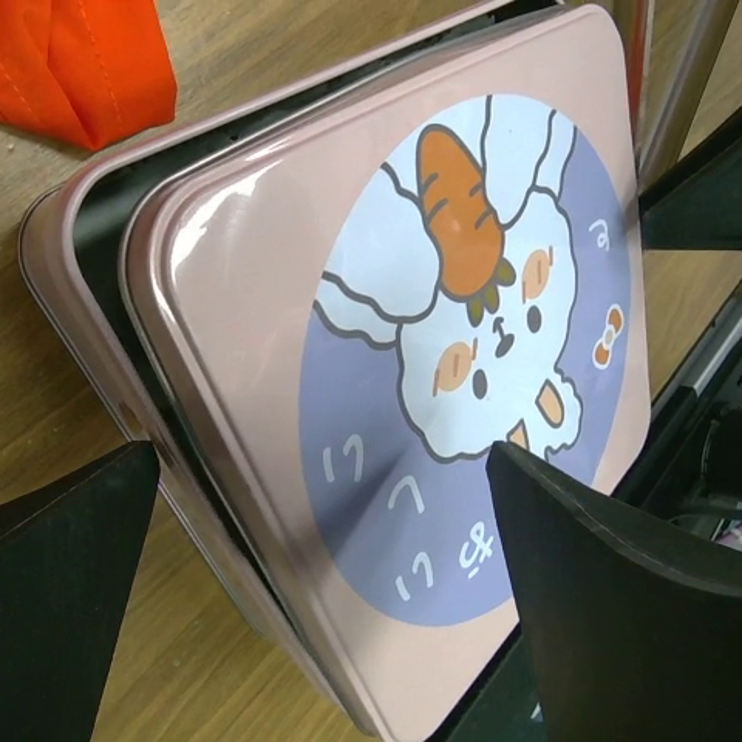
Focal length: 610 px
Q1. Direction check: does moving the lid to the orange cloth at x=71, y=70 mean going left or right in the image? Answer in JSON.
A1. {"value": "left"}

Q2. To get the orange cloth at x=71, y=70 onto the lid, is the required image direction down or up? Answer in JSON.
A2. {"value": "down"}

